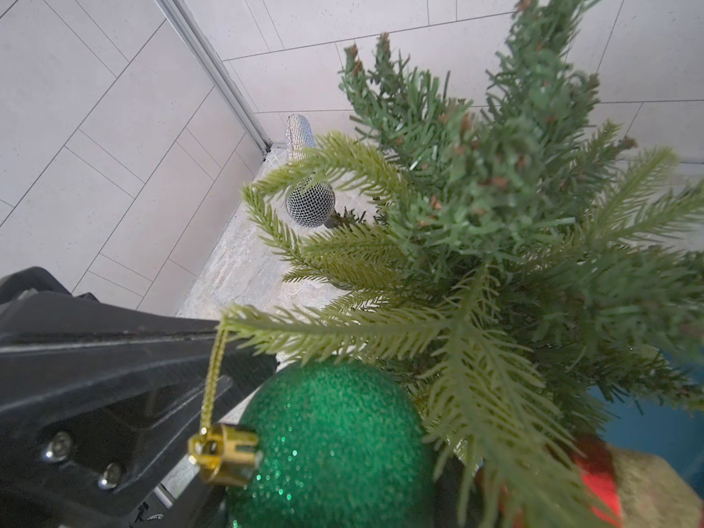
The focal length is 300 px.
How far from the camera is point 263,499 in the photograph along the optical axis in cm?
6.3

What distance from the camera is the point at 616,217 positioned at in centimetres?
16.8

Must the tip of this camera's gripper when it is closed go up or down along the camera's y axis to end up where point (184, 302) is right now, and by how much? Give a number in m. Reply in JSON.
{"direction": "down", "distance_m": 0.034}

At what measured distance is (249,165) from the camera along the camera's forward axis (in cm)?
77.2

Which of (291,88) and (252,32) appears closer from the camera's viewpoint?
(252,32)

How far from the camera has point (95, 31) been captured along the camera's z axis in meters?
0.466

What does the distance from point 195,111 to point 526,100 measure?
0.693m

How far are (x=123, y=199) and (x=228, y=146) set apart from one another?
0.850ft

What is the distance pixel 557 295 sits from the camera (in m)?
0.127

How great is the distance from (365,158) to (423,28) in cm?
41.2

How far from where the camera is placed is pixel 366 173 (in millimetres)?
136

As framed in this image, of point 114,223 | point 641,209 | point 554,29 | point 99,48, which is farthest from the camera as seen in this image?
point 114,223

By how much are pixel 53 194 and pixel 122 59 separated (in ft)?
0.815

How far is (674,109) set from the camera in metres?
0.417

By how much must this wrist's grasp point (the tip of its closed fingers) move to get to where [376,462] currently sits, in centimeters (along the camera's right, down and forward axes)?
(1.2, -1.3, -2.6)

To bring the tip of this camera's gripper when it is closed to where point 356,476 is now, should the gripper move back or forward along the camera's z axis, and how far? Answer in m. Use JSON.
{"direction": "back", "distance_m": 0.028}

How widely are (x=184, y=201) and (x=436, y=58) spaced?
0.559m

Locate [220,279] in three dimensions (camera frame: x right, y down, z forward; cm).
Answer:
(-30.0, 3.3, 64.8)

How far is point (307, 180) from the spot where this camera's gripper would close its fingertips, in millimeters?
99

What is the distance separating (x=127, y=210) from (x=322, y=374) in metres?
0.663

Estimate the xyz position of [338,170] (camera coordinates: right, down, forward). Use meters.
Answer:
(-0.007, -0.039, 0.133)

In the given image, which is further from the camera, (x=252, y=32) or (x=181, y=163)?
(x=181, y=163)

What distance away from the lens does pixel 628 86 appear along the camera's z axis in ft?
1.356

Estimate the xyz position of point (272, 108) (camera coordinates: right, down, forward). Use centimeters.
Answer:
(-18.8, -33.4, 68.6)

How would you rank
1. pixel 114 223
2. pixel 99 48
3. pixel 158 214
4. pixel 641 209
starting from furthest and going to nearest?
1. pixel 158 214
2. pixel 114 223
3. pixel 99 48
4. pixel 641 209

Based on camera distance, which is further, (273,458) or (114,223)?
(114,223)

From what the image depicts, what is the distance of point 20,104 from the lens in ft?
1.354
